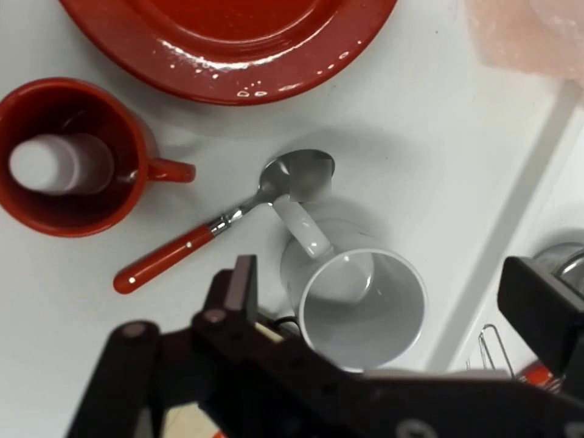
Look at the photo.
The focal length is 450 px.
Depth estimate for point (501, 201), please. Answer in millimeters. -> 382 mm
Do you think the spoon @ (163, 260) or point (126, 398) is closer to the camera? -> point (126, 398)
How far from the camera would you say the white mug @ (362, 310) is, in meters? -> 0.36 m
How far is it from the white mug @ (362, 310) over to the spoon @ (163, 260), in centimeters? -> 16 cm
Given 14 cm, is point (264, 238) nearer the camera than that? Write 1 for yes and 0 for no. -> 0
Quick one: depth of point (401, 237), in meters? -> 0.38 m
